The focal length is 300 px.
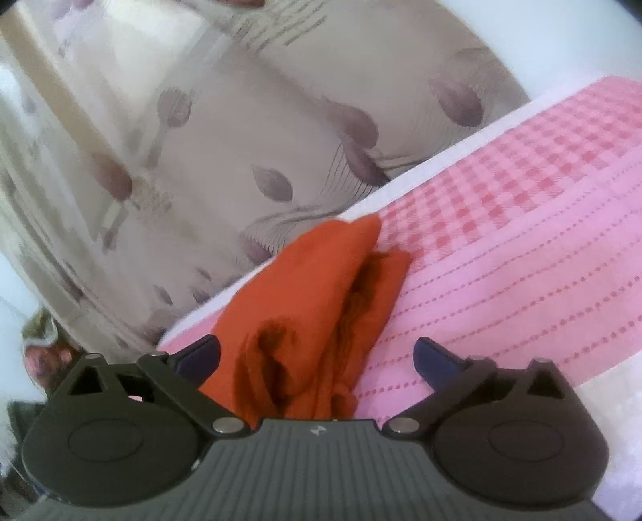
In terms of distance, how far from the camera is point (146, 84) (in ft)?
1.311

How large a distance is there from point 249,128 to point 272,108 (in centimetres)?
5.1

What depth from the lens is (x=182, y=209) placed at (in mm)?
546

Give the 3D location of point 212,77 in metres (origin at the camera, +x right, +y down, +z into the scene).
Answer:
(-0.156, -0.299, 0.379)

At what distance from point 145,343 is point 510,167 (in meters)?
1.013

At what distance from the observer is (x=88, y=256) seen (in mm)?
689

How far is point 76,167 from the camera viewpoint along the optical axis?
543 mm

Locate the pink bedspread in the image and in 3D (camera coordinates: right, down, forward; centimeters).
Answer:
(521, 260), at (12.3, -0.4, 14.3)

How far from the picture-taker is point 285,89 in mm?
375

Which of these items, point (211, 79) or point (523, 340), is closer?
point (523, 340)

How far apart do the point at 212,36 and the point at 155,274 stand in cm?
57.5

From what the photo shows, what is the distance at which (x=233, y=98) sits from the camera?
0.397 metres

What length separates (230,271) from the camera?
61.3cm

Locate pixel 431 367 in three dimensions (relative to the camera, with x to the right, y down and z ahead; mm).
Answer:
(47, 39, 106)

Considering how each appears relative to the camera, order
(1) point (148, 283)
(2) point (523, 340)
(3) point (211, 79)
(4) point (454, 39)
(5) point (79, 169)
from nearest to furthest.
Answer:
(2) point (523, 340)
(4) point (454, 39)
(3) point (211, 79)
(5) point (79, 169)
(1) point (148, 283)

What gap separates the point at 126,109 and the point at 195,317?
1.655 feet

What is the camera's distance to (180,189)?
518 millimetres

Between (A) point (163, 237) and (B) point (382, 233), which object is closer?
(B) point (382, 233)
